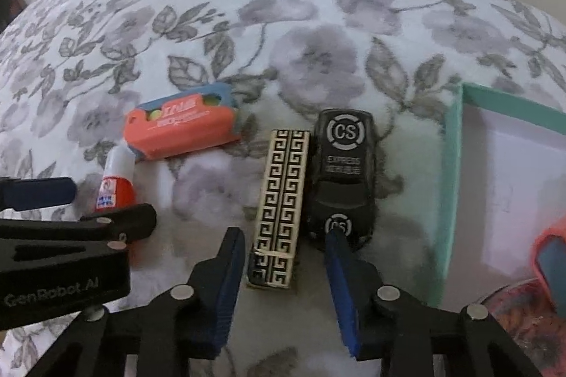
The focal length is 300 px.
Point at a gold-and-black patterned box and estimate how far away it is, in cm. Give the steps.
Pixel: (274, 248)
Edges: (259, 205), (301, 211)
Span in pixels = √((301 − 259)² + (211 − 205)²) = 42 px
Actual span ≈ 1.9 cm
Distance = focal length × actual span ÷ span in pixels = 300 × 1.9 ÷ 42 = 13.6 cm
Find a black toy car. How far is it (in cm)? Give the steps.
Pixel: (339, 200)
Edges: (309, 179), (374, 179)
Span in pixels = 374 − 309 = 65 px
Actual span ≈ 2.9 cm
Distance = focal length × actual span ÷ span in pixels = 300 × 2.9 ÷ 65 = 13.4 cm
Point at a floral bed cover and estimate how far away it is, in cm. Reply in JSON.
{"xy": [307, 29], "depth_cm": 21.0}
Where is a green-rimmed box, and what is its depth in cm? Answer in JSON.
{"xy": [522, 164], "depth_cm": 13.8}
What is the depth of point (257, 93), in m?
0.191
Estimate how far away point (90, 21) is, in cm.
29.6
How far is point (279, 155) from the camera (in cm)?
15.1
